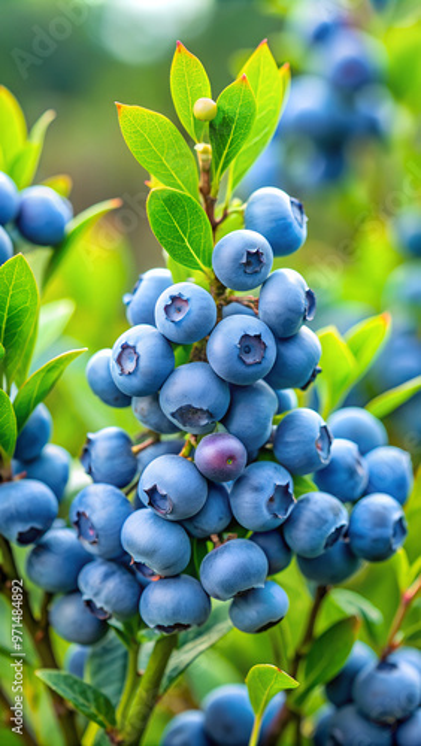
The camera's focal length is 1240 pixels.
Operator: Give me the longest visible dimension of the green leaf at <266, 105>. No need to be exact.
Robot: 3 centimetres
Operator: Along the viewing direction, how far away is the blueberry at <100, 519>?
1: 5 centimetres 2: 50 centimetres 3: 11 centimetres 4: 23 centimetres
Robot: 4
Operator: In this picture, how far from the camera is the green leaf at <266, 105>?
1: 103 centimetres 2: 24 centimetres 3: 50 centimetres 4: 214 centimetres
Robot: 2
